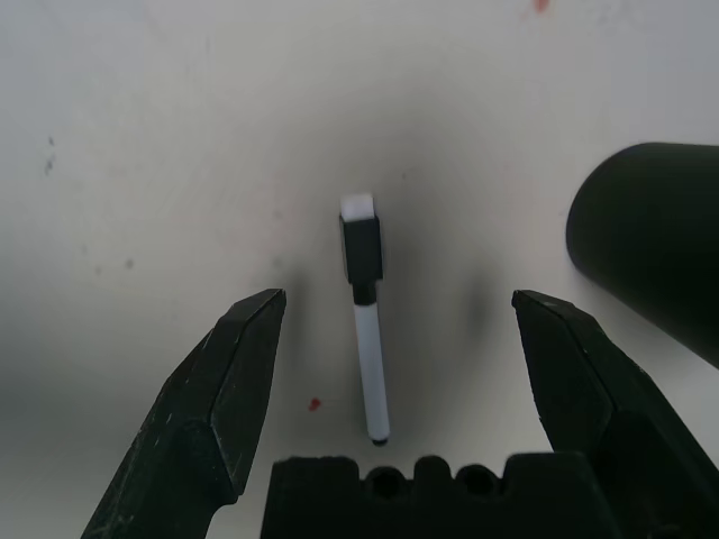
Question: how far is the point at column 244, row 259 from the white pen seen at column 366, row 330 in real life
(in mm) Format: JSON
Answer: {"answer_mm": 55}

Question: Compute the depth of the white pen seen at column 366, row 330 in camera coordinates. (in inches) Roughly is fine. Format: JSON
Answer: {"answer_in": 7}

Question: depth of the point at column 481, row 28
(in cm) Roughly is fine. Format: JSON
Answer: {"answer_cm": 14}

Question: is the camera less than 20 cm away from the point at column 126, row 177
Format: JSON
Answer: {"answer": true}

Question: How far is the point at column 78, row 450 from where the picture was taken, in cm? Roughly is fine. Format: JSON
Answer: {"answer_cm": 18}

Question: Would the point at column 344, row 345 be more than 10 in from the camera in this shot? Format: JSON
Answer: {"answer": false}

